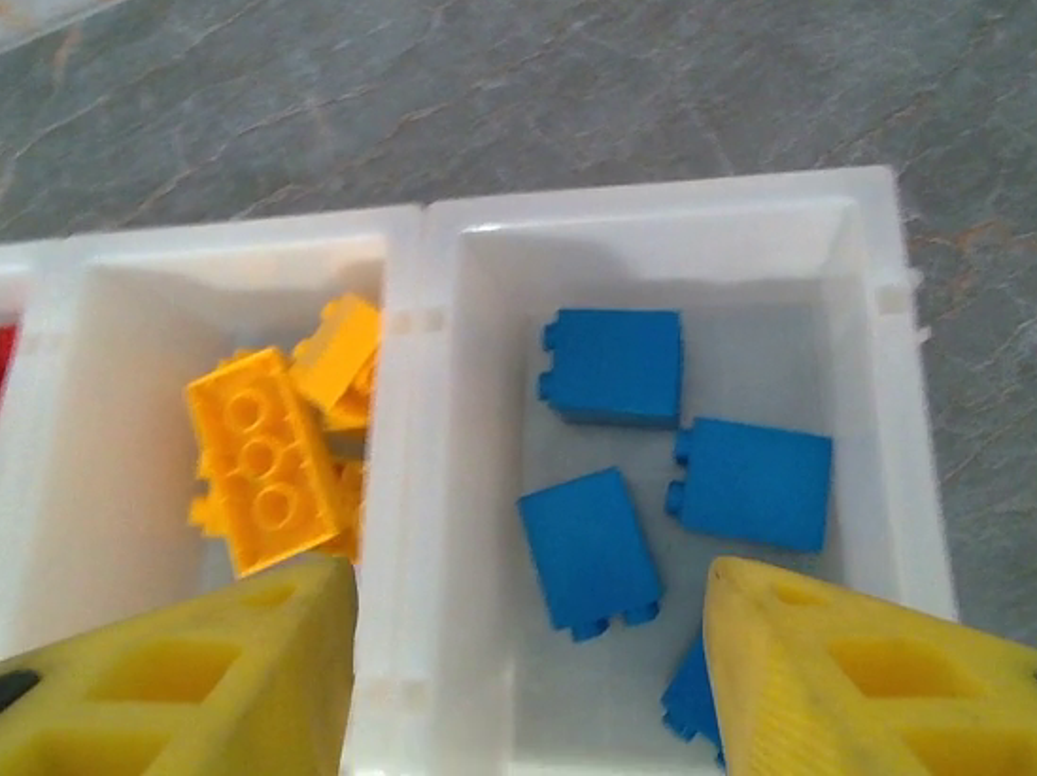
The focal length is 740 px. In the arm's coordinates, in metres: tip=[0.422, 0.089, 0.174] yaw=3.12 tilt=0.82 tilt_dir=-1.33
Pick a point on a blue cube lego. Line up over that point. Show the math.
Blue cube lego: at (590, 550)
Where the gripper would land: (644, 583)
Gap right in the image ~ -0.014 m
Gap up in the image ~ 0.009 m
Image right, in the arm's axes = (cos(yaw), sin(yaw)) = (cos(3.12), sin(3.12)) = (-1.000, 0.022)
Image up, in the arm's axes = (-sin(yaw), cos(yaw)) = (-0.022, -1.000)
Move = gap right * image right + gap up * image up = -0.014 * (-1.000, 0.022) + 0.009 * (-0.022, -1.000) = (0.014, -0.009) m
Goal = tip + move = (0.422, 0.089) + (0.014, -0.009) = (0.436, 0.080) m
Length of the move = sqrt(0.014**2 + (-0.009)**2) = 0.017 m
Lined up to begin with (within 0.02 m)? 0.017 < 0.02, so yes
